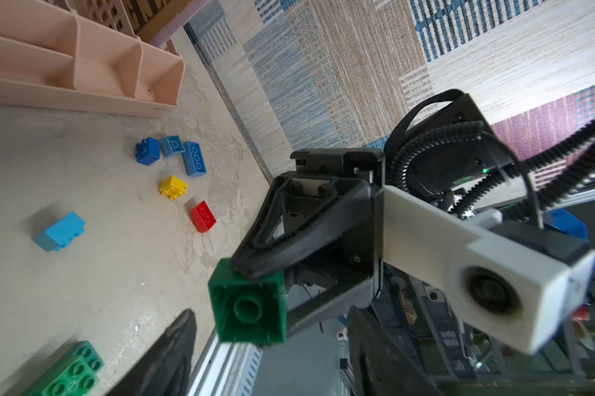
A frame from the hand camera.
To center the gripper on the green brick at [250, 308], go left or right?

Left

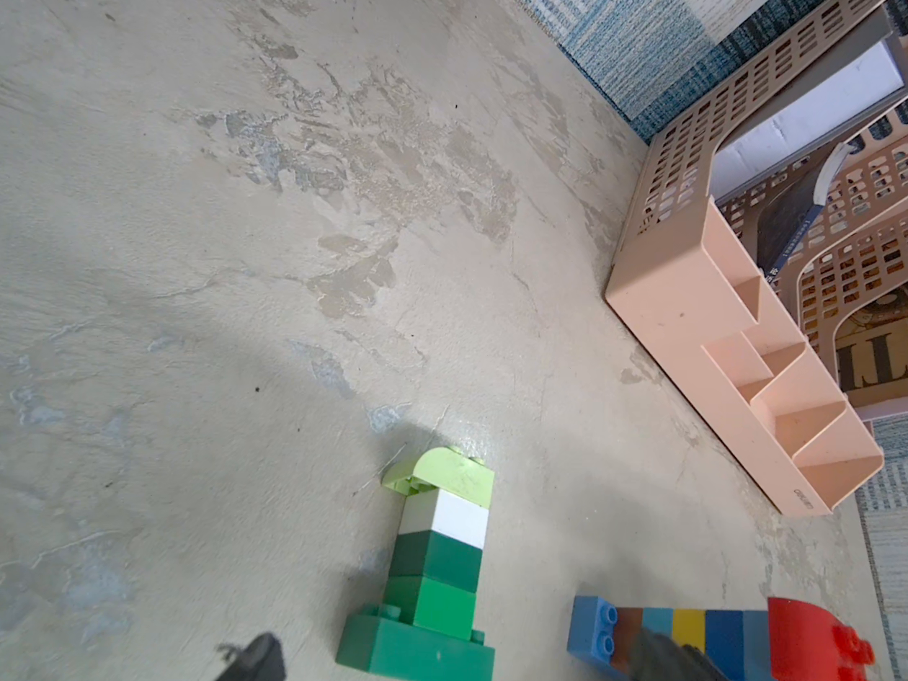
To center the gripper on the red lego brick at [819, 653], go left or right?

Right

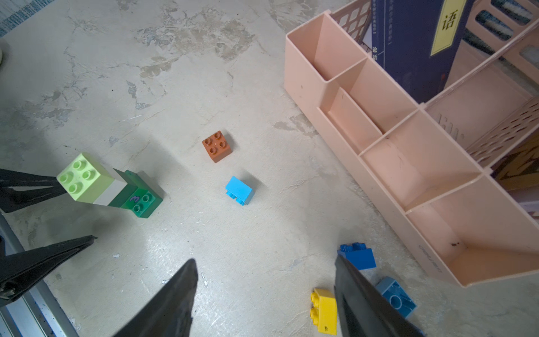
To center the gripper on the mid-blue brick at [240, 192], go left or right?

Left

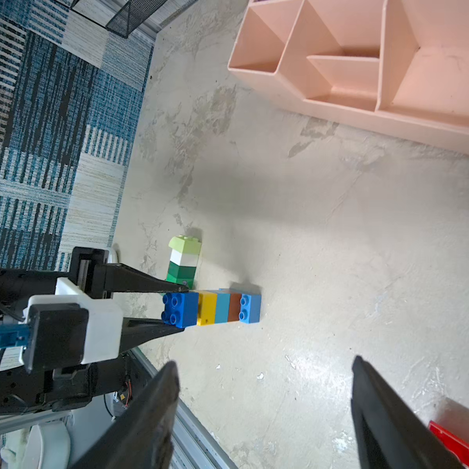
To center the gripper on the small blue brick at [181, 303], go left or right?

Left

